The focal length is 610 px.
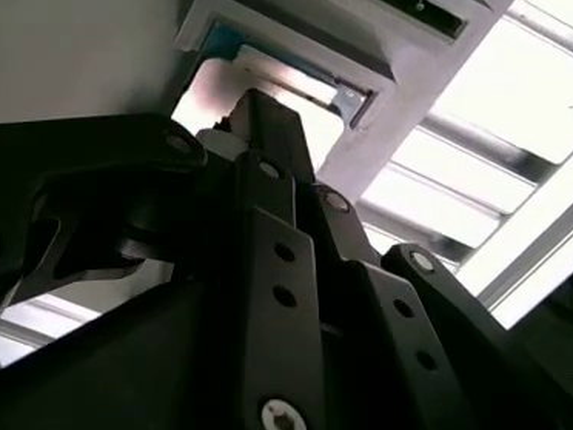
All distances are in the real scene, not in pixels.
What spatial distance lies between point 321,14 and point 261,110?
0.108 feet

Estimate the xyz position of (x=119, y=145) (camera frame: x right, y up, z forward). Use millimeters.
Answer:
(-30, 12, 105)

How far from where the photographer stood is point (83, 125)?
0.344 ft

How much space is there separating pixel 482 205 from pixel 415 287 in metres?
0.102

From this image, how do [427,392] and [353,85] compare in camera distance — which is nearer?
[427,392]

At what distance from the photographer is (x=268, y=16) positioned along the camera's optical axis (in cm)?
15.0

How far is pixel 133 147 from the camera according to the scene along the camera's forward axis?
0.349 ft

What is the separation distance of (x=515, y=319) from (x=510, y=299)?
11 mm

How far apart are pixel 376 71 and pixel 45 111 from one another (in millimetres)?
97

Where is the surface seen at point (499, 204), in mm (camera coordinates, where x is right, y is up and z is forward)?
(70, 4, 212)

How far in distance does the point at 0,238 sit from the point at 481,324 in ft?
0.274

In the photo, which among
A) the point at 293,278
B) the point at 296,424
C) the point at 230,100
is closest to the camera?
the point at 296,424

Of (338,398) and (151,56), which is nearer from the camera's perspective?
(338,398)

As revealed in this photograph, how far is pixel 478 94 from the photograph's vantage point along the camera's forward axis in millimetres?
185

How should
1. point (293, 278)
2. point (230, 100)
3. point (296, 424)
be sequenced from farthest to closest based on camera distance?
point (230, 100) > point (293, 278) > point (296, 424)

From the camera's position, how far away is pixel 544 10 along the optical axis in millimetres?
169

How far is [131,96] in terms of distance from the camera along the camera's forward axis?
6.82 inches

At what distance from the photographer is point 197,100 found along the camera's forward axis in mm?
159

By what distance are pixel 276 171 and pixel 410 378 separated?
2.14 inches

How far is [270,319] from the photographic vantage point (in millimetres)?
82

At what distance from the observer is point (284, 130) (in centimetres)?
15.0

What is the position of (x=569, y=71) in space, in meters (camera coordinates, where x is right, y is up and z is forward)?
(0.081, 0.041, 0.181)
